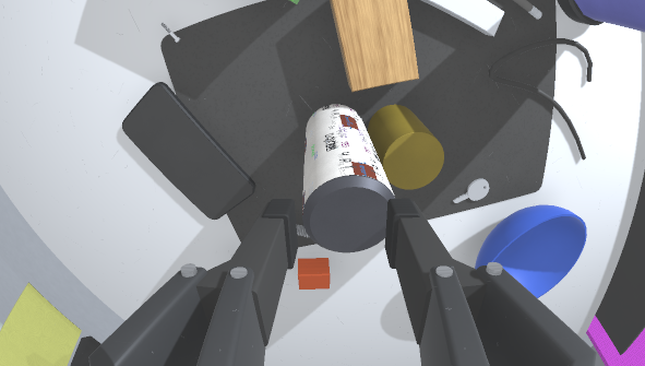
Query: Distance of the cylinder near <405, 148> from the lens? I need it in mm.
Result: The camera is 213 millimetres from the cylinder near <405, 148>.
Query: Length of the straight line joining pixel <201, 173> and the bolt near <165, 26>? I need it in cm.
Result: roughly 14 centimetres
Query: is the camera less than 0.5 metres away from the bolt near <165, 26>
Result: Yep.
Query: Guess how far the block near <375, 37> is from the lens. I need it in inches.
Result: Somewhere near 8 inches.
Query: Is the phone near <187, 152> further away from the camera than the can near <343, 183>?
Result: Yep.
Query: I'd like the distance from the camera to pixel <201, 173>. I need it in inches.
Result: 11 inches or so.
